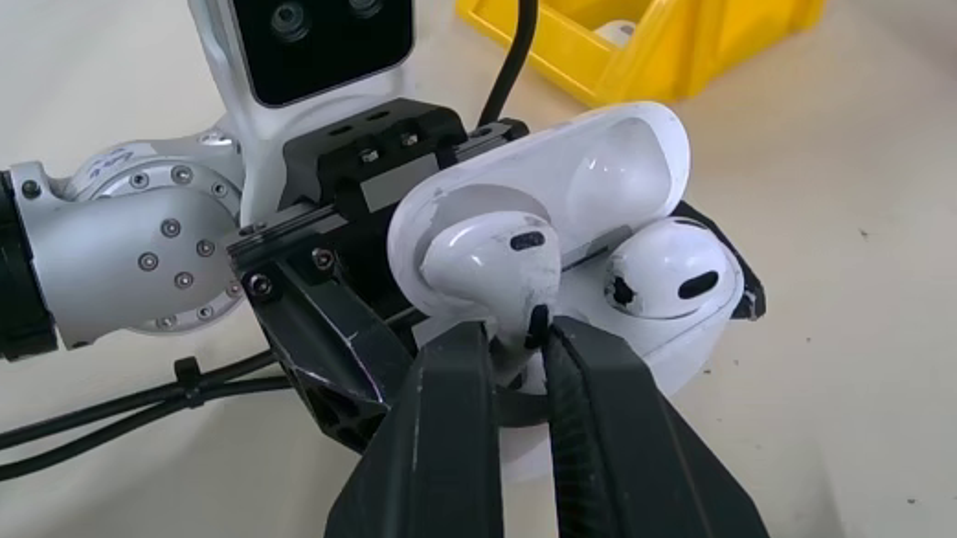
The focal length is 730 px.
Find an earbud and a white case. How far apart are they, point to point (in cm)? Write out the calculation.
Earbud: at (489, 252), depth ≈ 10.9 cm
White case: at (590, 241), depth ≈ 12.7 cm
Gap across the image ≈ 1.8 cm
Depth gap = 12.7 − 10.9 = 1.8 cm
Straight-line distance = √(gap across the image² + depth gap²) = √(1.8² + 1.8²) = 2.5 cm
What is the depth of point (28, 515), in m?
0.24
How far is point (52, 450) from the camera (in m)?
0.25
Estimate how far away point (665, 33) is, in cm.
31.9
